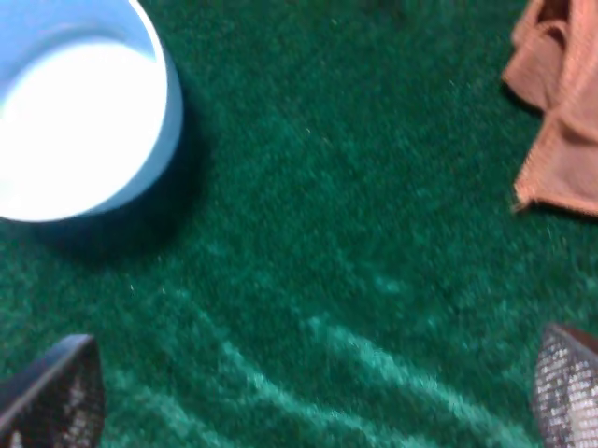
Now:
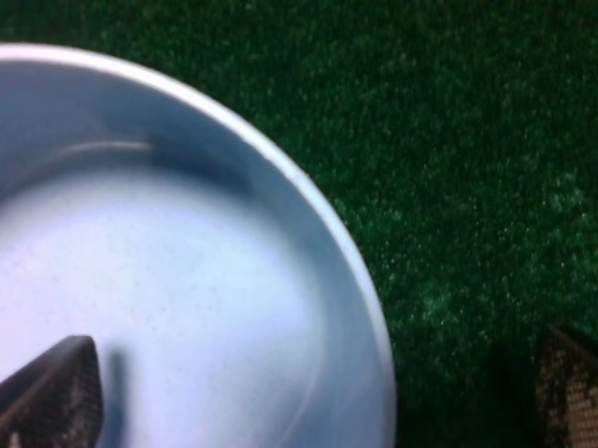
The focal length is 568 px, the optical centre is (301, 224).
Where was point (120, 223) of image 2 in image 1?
[74, 70]
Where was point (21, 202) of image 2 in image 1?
[29, 70]
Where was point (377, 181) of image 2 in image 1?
[191, 25]
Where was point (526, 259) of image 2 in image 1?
[272, 45]
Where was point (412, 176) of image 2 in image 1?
[207, 19]
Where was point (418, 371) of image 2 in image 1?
[235, 114]
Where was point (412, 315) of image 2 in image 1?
[225, 86]
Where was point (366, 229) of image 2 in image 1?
[192, 49]
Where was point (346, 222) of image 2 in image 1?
[181, 48]
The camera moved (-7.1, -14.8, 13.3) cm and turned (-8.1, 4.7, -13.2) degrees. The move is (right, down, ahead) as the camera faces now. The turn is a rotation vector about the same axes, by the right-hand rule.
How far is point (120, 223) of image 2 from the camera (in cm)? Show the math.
Same point in image 1: (74, 70)
Lens distortion: small
Without the rotation = (74, 70) rotated by (8.1, -4.7, 13.2) degrees = (59, -86)
Shift in y = -86 - 223 = -309 px
Pixels from centre = -86 - 224 = -310 px
Depth = (focal length * move down - pixels from centre * move ahead) / shift = (568 * (-14.8) - (-310) * 13.3) / (-309) = (-8406.4 - (-4123)) / (-309) = -4283.4 / (-309) = 13.9 cm
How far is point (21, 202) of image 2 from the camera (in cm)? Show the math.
Same point in image 1: (29, 70)
Lens distortion: small
Without the rotation = (29, 70) rotated by (8.1, -4.7, 13.2) degrees = (8, -100)
Shift in y = -100 - 202 = -302 px
Pixels from centre = -100 - 224 = -324 px
Depth = (focal length * move down - pixels from centre * move ahead) / shift = (568 * (-14.8) - (-324) * 13.3) / (-302) = (-8406.4 - (-4309.2)) / (-302) = -4097.2 / (-302) = 13.6 cm
